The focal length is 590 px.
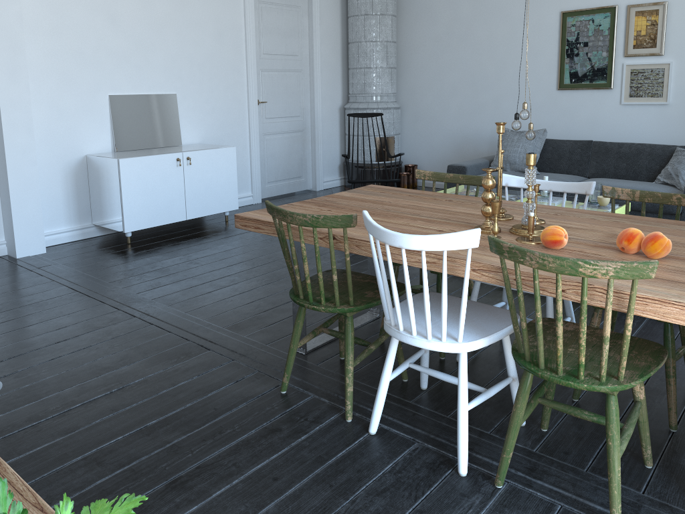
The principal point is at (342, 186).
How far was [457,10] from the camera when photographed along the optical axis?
22.9 ft

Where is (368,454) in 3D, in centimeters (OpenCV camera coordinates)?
(9, 94, 207)

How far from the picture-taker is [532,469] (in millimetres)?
1968

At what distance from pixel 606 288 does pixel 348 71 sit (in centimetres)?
634

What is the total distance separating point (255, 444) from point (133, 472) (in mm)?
420

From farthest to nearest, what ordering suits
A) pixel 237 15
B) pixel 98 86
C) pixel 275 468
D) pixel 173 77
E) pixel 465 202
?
pixel 237 15 → pixel 173 77 → pixel 98 86 → pixel 465 202 → pixel 275 468

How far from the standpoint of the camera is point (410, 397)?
8.02 ft

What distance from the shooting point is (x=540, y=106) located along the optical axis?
6.49 metres

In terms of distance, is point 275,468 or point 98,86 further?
point 98,86

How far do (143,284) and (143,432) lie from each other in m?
1.82

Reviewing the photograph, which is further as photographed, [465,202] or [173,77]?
[173,77]

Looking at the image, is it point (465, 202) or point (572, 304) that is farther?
point (572, 304)

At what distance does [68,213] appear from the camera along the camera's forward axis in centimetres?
504

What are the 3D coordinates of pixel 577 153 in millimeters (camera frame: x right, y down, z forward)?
(2354, -332, 5898)

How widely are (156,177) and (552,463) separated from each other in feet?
12.9

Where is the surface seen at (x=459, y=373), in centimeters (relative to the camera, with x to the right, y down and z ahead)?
(39, 63, 197)

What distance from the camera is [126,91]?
210 inches

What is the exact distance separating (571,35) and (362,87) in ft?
7.99

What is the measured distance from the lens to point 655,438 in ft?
7.01

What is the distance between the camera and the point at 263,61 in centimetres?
661

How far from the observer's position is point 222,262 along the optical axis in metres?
4.41

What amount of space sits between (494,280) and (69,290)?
3013 millimetres

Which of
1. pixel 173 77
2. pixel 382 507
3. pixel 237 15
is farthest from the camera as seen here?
pixel 237 15
